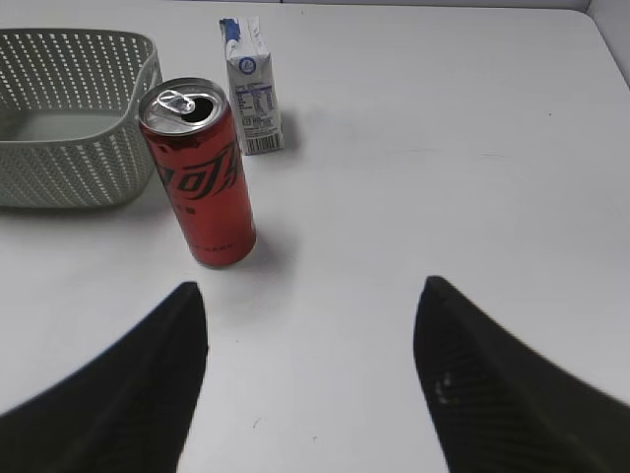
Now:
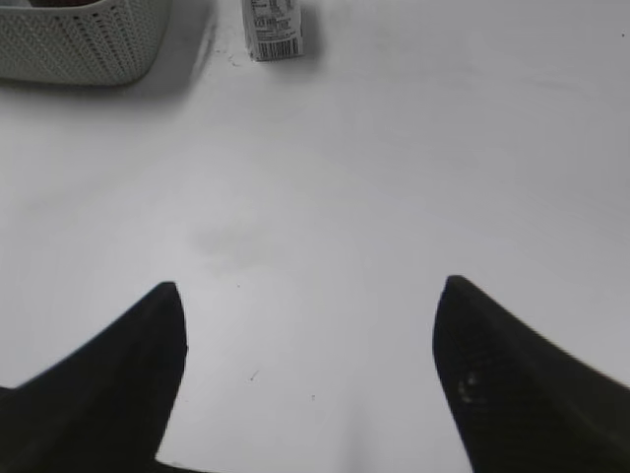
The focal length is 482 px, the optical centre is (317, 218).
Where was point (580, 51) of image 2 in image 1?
[519, 127]
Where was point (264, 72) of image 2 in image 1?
[252, 163]
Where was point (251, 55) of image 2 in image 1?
[241, 151]
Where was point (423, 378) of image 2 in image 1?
[420, 413]
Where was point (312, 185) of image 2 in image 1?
[300, 249]
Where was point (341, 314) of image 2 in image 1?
[335, 360]
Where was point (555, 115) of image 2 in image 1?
[507, 177]
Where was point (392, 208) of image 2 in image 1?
[374, 263]
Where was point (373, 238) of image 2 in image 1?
[360, 290]
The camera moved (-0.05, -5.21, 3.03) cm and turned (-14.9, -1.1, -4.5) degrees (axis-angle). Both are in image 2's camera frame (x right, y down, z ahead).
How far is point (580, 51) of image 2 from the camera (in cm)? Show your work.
Same point in image 1: (519, 127)
Lens distortion: small
Without the rotation = (519, 127) rotated by (14.9, 1.1, 4.5) degrees = (560, 5)
Shift in y = 5 - 51 = -46 px
Pixels from centre = 5 - 218 = -213 px
Depth = (focal length * move down - pixels from centre * move ahead) / shift = (482 * (-5.21) - (-213) * 3.03) / (-46) = (-2511.22 - (-645.39)) / (-46) = -1865.83 / (-46) = 40.6 cm
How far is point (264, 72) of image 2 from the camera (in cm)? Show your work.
Same point in image 1: (252, 163)
Lens distortion: small
Without the rotation = (252, 163) rotated by (14.9, 1.1, 4.5) degrees = (267, 24)
Shift in y = 24 - 72 = -48 px
Pixels from centre = 24 - 218 = -194 px
Depth = (focal length * move down - pixels from centre * move ahead) / shift = (482 * (-5.21) - (-194) * 3.03) / (-48) = (-2511.22 - (-587.82)) / (-48) = -1923.4 / (-48) = 40.1 cm
